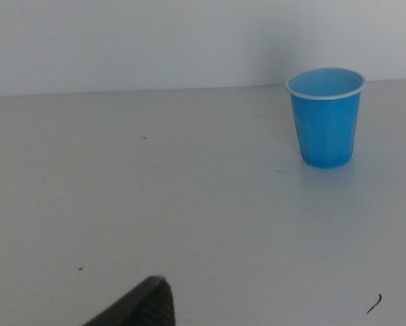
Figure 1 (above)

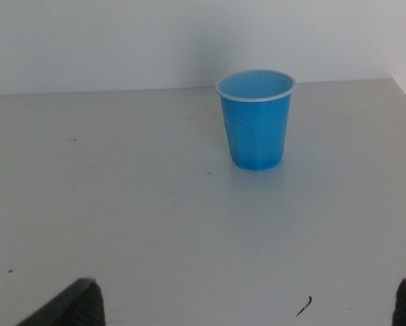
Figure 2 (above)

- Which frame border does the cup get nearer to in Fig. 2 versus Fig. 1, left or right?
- left
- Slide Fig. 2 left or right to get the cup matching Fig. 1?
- right
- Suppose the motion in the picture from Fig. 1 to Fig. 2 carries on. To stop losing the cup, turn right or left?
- left
